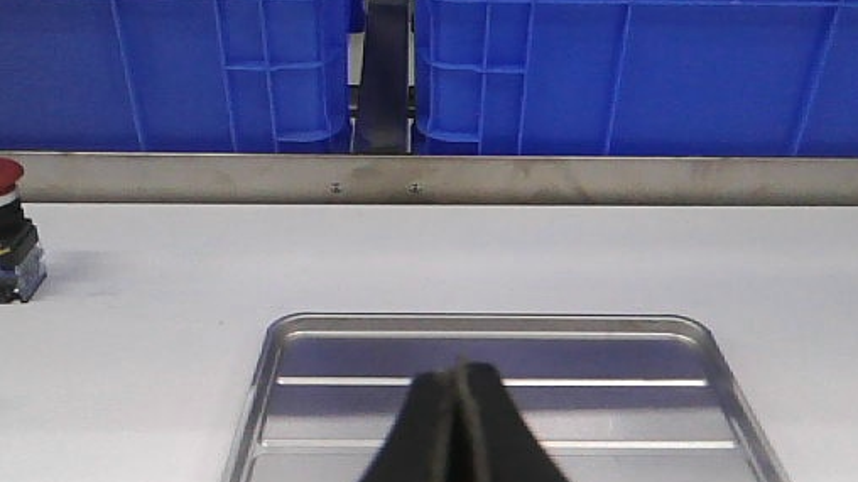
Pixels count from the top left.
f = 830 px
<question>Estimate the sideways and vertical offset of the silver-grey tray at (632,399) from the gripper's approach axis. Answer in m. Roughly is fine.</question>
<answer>right: 0.09 / down: 0.16</answer>
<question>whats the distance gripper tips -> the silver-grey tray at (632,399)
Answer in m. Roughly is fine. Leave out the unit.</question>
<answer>0.31</answer>
